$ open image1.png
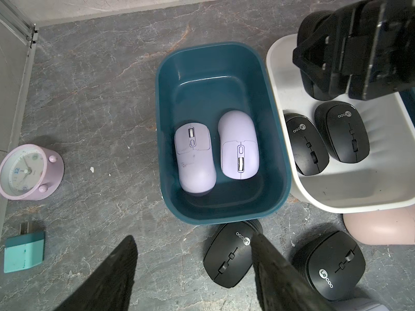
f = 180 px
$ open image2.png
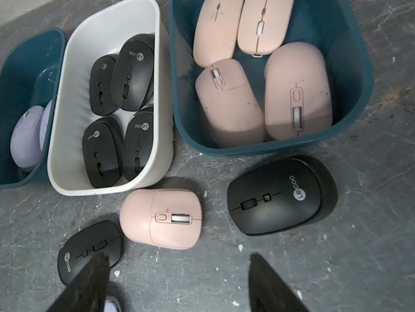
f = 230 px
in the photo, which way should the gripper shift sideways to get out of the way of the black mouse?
left
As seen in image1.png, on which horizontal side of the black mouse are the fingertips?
left
